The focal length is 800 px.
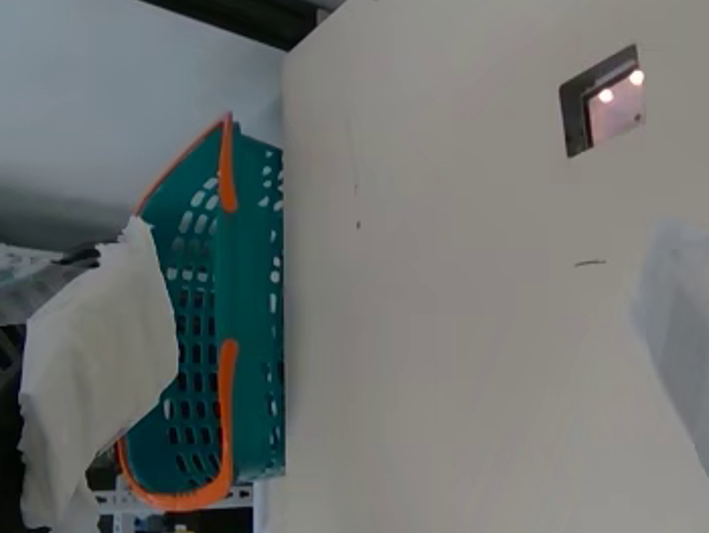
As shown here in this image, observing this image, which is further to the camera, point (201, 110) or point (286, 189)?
point (201, 110)

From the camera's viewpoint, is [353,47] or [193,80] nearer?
[353,47]

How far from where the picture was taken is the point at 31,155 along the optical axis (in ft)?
3.864

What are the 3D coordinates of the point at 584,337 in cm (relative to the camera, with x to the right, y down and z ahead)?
(13.7, 4.2, 46.2)

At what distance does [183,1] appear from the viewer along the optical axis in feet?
2.510

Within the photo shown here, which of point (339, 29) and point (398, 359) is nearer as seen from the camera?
point (398, 359)

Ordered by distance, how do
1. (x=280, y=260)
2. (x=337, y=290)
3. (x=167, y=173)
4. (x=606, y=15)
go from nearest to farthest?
(x=606, y=15) < (x=337, y=290) < (x=280, y=260) < (x=167, y=173)

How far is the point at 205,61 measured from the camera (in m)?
0.939

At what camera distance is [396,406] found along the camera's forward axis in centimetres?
60.8

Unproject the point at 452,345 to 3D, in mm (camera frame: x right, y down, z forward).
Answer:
(70, 56, 562)

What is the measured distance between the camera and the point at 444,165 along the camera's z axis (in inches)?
23.35

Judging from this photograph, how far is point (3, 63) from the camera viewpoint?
95.1cm

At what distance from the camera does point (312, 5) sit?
819 mm

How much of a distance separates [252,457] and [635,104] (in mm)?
459

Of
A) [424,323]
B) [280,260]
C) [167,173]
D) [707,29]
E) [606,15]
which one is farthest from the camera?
[167,173]

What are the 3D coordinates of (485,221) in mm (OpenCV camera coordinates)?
(91, -31, 548)

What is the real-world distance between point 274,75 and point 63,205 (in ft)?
1.845

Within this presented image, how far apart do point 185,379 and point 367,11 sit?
482 millimetres

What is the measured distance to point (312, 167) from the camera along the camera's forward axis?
0.756 meters

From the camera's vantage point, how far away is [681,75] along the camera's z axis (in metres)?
0.426

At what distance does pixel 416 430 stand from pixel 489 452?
79 millimetres

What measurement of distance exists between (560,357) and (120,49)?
65.4 centimetres

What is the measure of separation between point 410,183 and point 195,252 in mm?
461
